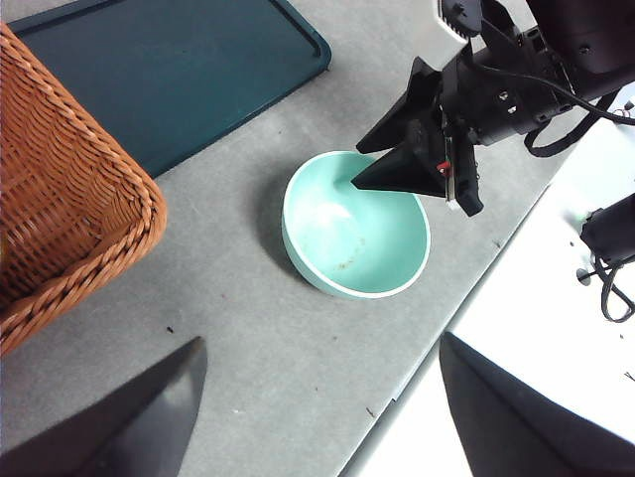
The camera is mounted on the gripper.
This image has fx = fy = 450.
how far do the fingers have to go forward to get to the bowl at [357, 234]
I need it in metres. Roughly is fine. About 0.27 m, forward only.
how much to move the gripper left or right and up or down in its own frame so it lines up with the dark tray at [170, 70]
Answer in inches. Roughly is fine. You'd move 5 in to the left and 3 in up.
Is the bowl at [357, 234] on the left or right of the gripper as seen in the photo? Right, as far as I can tell.
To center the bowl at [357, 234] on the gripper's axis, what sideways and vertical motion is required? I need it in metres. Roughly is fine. To line the gripper up with the bowl at [357, 234] in its own frame, it should move 0.03 m to the right and 0.06 m down.
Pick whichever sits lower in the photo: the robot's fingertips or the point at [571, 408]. In the photo, the point at [571, 408] appears lower than the robot's fingertips.
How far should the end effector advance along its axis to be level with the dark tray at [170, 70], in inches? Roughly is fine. That'd be 12 in.
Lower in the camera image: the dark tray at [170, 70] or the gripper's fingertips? In the camera image, the gripper's fingertips appear lower than the dark tray at [170, 70].
